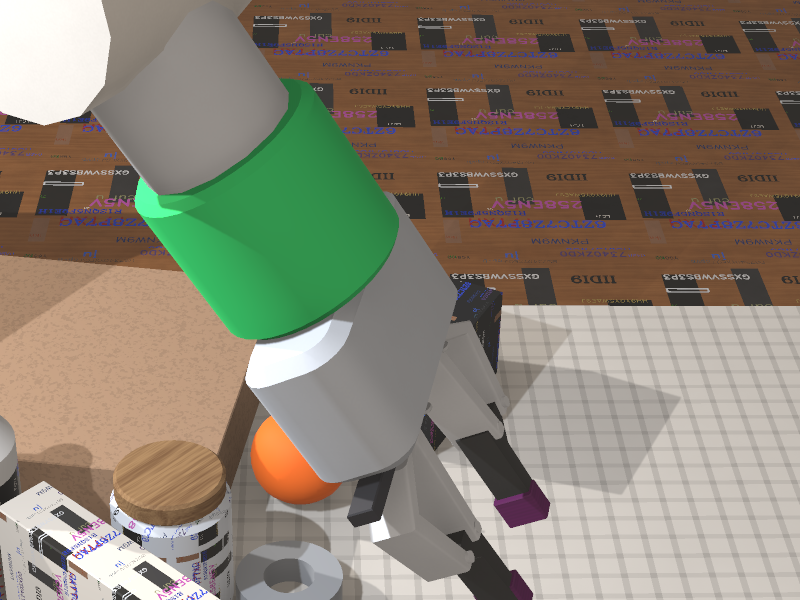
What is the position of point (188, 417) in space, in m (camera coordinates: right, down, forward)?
(-0.139, 0.077, 1.141)

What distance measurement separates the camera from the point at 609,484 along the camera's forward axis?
118.3 cm

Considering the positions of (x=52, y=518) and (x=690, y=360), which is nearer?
(x=52, y=518)

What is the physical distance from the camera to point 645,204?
283.1 centimetres

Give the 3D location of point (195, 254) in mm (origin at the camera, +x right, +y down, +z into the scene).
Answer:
(-67, -15, 566)

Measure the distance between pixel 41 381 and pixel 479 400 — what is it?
57.6cm

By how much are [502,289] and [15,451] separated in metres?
1.627

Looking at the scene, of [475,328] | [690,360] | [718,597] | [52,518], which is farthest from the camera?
[690,360]

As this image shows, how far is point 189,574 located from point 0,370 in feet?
0.805

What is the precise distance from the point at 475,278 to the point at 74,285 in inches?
54.86

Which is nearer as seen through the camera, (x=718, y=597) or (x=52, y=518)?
(x=52, y=518)

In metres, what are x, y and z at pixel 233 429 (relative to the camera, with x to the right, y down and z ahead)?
(-0.111, 0.086, 1.155)

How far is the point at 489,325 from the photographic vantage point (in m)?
1.245

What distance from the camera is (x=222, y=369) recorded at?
3.898ft

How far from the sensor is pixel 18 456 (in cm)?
110.0

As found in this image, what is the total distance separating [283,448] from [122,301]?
0.209 m

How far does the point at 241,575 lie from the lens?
1066 mm

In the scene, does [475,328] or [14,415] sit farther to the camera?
[475,328]

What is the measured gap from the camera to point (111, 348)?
3.956ft

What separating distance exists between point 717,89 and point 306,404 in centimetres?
273.9

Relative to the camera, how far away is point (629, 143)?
3.013 metres

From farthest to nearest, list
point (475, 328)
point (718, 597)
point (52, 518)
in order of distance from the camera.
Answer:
point (475, 328)
point (718, 597)
point (52, 518)

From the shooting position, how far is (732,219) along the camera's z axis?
2797 millimetres
